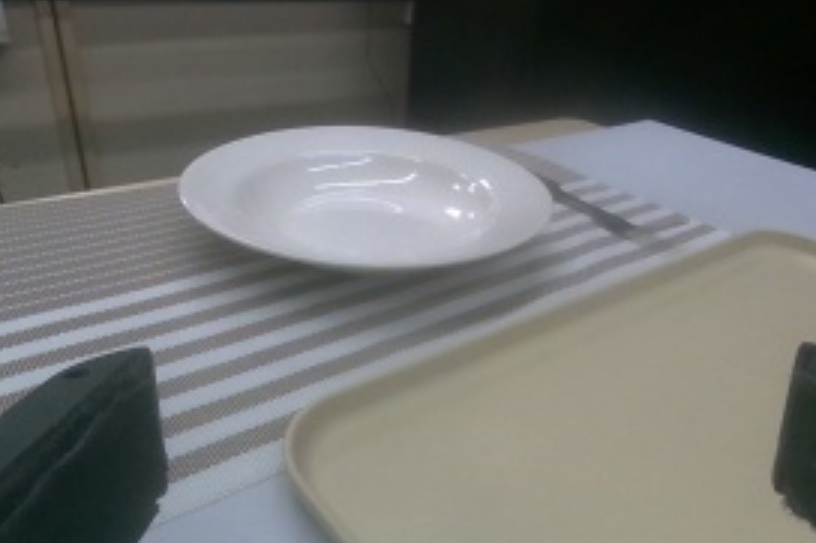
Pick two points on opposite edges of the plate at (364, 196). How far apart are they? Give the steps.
Real span ≈ 21.0 cm
Edge pixels: (181, 198), (553, 198)
Span in pixels = 553 − 181 = 372 px
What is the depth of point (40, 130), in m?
1.31
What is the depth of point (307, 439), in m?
0.24
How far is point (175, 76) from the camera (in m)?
1.45
